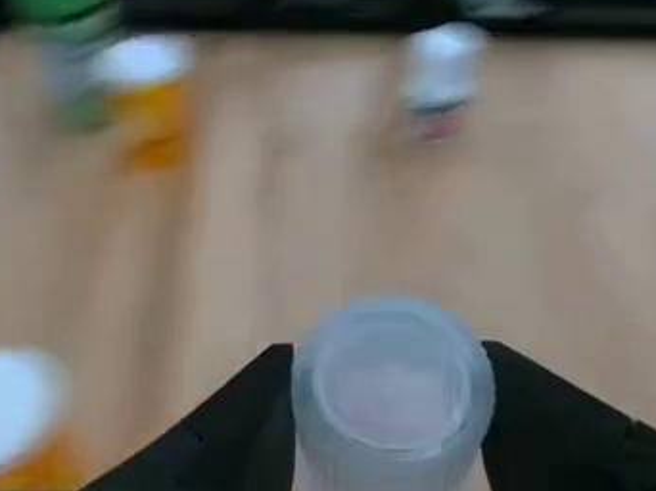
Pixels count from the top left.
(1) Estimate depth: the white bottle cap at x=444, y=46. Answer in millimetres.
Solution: 367 mm
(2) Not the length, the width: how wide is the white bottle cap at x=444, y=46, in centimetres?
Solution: 4 cm
